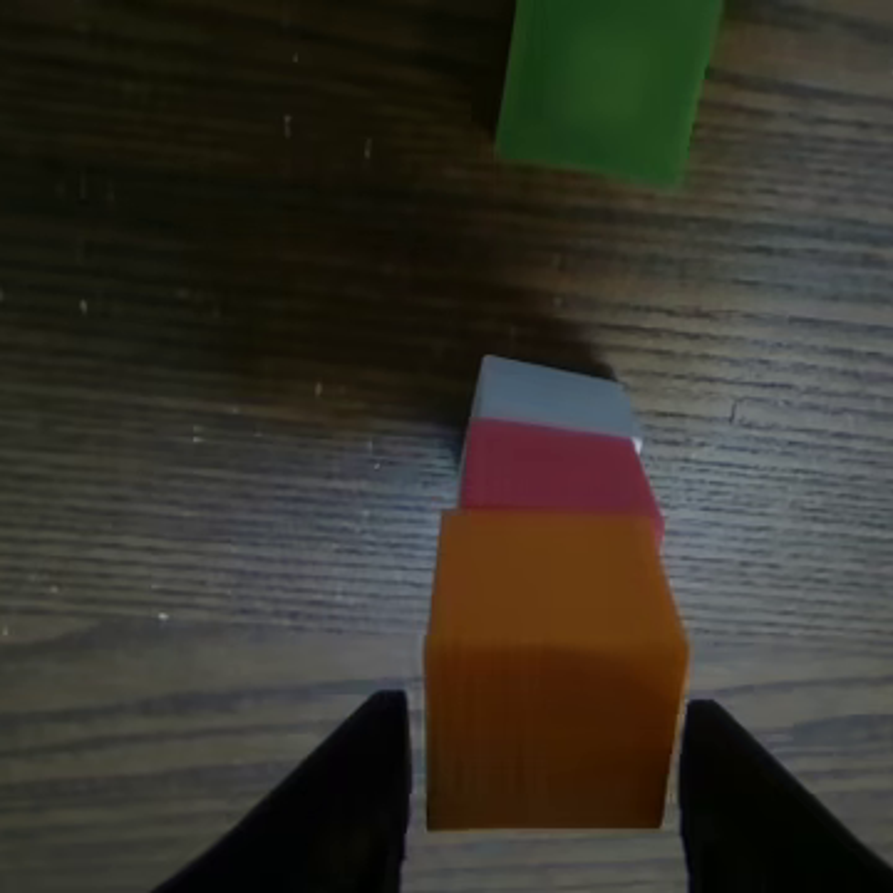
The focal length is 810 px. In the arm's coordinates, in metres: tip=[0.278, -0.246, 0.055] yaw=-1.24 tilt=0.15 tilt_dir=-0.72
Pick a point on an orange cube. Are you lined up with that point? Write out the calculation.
Orange cube: at (554, 646)
Spot straight below the gripper: (534, 745)
Gap right in the picture ≈ 0.001 m
Gap up in the picture ≈ 0.022 m
Picture right, in the arm's axes = (cos(yaw), sin(yaw)) = (cos(-1.24), sin(-1.24)) = (0.325, -0.946)
Picture up, in the arm's axes = (-sin(yaw), cos(yaw)) = (0.946, 0.325)
Move = gap right × picture right + gap up × picture up = 0.001 × (0.325, -0.946) + 0.022 × (0.946, 0.325) = (0.021, 0.006) m
Target = tip + move = (0.278, -0.246) + (0.021, 0.006) = (0.299, -0.240) m
Length of the move = √(0.021² + 0.006²) = 0.022 m
Lined up (within 0.02 m)? 0.022 ≥ 0.02, so no
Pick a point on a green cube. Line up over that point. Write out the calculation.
Green cube: at (608, 63)
Spot straight below the gripper: (534, 745)
Gap right in the picture ≈ 0.013 m
Gap up in the picture ≈ 0.076 m
Picture right, in the arm's axes = (cos(yaw), sin(yaw)) = (cos(-1.24), sin(-1.24)) = (0.325, -0.946)
Picture up, in the arm's axes = (-sin(yaw), cos(yaw)) = (0.946, 0.325)
Move = gap right × picture right + gap up × picture up = 0.013 × (0.325, -0.946) + 0.076 × (0.946, 0.325) = (0.076, 0.012) m
Target = tip + move = (0.278, -0.246) + (0.076, 0.012) = (0.354, -0.234) m
Length of the move = √(0.076² + 0.012²) = 0.077 m
Lined up to begin with (within 0.02 m)? 0.077 ≥ 0.02, so no
